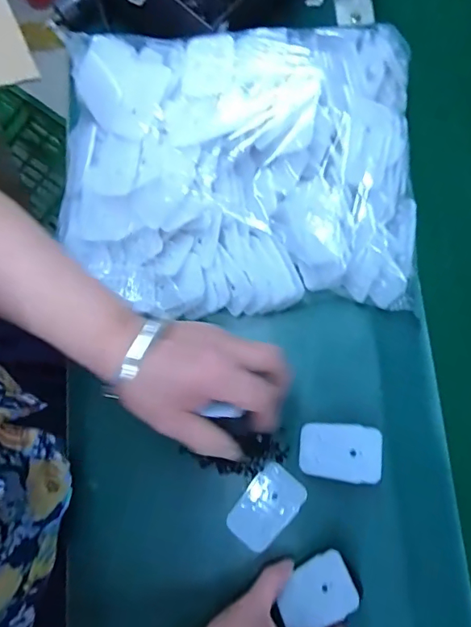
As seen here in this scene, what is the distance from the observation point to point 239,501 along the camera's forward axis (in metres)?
0.432

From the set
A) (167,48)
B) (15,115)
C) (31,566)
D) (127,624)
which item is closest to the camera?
(31,566)

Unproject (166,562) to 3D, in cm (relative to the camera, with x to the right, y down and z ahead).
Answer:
(-6.0, 21.8, 42.3)

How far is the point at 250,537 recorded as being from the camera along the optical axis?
1.385 feet

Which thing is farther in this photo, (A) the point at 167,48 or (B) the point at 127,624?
(A) the point at 167,48

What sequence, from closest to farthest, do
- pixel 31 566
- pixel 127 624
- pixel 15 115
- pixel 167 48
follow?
1. pixel 31 566
2. pixel 127 624
3. pixel 167 48
4. pixel 15 115

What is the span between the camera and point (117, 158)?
44.6cm

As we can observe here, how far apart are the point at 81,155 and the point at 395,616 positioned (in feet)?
1.637

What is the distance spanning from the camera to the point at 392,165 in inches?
15.99

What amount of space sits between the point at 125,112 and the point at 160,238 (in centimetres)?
11.7

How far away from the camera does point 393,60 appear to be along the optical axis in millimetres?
420

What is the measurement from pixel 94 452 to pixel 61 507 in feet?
0.221

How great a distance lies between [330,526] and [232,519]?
88 mm

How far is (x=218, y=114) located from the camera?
40.8 centimetres

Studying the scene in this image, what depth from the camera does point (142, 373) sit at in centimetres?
31.2

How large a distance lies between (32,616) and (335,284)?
1.200 ft

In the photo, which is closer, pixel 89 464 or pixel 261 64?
pixel 261 64

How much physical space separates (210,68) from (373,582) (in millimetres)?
466

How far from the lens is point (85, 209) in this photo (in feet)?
1.493

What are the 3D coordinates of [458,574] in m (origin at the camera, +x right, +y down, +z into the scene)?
(0.188, 0.219, 0.397)

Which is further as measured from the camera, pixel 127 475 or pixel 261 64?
pixel 127 475

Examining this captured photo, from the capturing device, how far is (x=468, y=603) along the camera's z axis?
38.8cm

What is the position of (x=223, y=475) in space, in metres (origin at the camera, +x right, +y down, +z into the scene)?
(-0.010, 0.148, 0.441)
